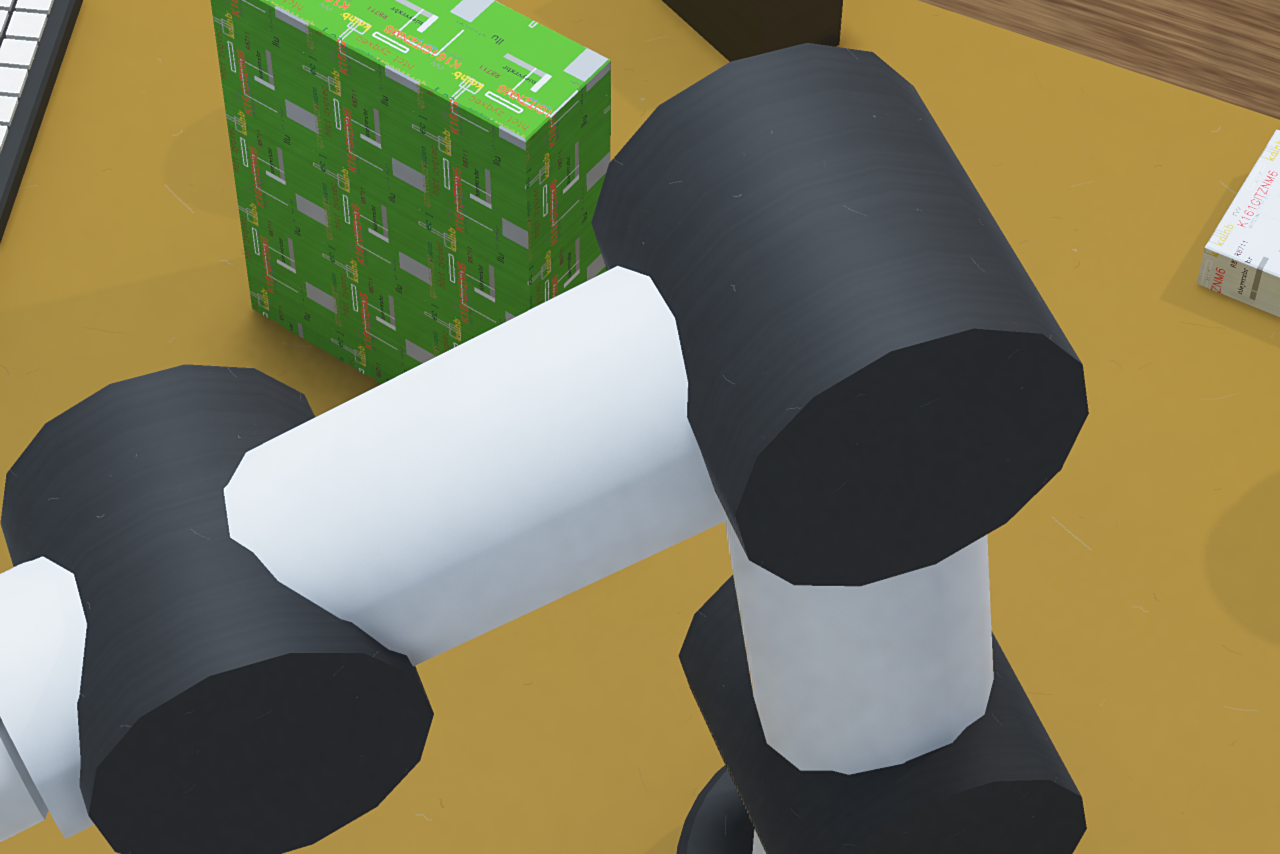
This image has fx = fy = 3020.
Along the viewing direction, how far away is the box located at (x=409, y=168) in meters? Use a full sentence.
Answer:
The depth of the box located at (x=409, y=168) is 1.20 meters.
Along the viewing direction, how far away is the spot at (x=1031, y=753) in meters? Use a full sentence.
Answer:
The depth of the spot at (x=1031, y=753) is 1.02 meters.
Along the viewing direction, how far away is the spot at (x=754, y=763) in meters? Use a full sentence.
Answer:
The depth of the spot at (x=754, y=763) is 1.04 meters.
